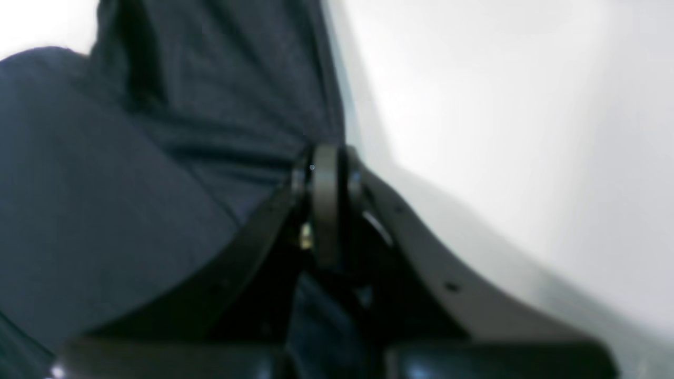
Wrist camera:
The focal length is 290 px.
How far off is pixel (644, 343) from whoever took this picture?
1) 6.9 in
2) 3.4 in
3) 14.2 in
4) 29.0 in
2
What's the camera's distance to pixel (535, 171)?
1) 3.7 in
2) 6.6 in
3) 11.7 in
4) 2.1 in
1
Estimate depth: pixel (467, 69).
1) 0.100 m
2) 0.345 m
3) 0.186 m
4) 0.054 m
1
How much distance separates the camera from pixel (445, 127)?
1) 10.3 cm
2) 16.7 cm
1
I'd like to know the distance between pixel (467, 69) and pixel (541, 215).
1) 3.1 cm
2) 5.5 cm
2
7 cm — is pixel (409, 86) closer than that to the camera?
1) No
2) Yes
1
